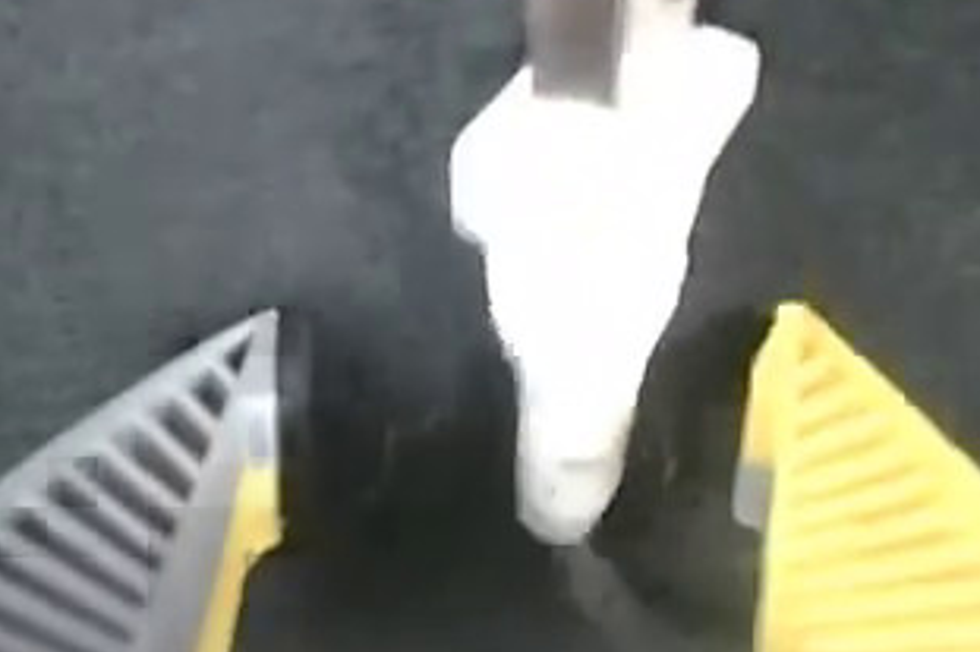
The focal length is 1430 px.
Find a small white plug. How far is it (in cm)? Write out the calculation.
Location: (578, 171)
Edges: (455, 142), (690, 224)
Size in pixels = √((690 − 455)² + (224 − 142)²) = 249 px
Actual size ≈ 2.0 cm
Distance = focal length × actual size / size in pixels = 1430 × 2.0 / 249 = 11.5 cm
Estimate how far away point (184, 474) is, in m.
0.106
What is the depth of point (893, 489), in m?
0.099
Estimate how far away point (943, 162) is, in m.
0.116
